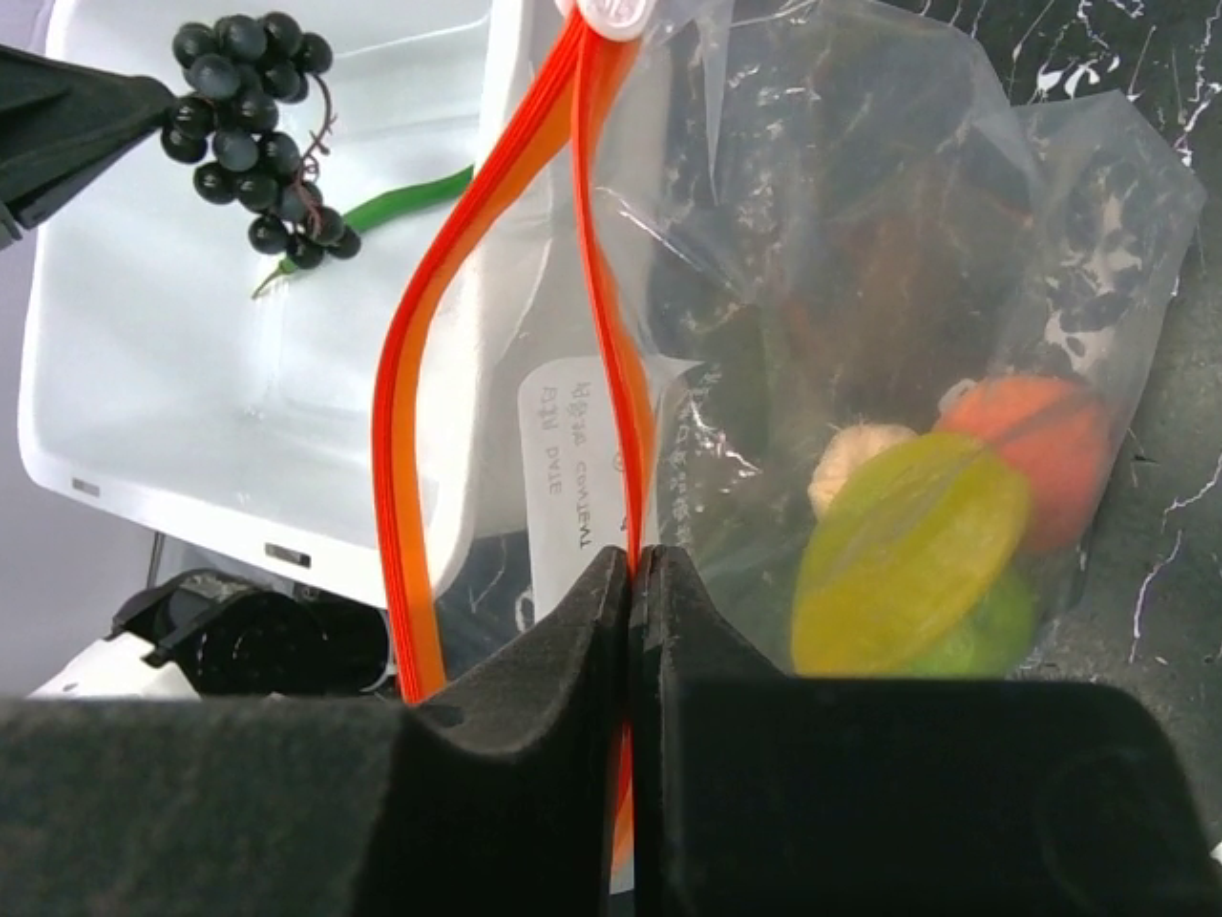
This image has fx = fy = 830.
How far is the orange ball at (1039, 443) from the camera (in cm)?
32.5
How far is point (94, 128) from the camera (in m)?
0.33
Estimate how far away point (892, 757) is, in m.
0.03
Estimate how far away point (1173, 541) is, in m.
0.31
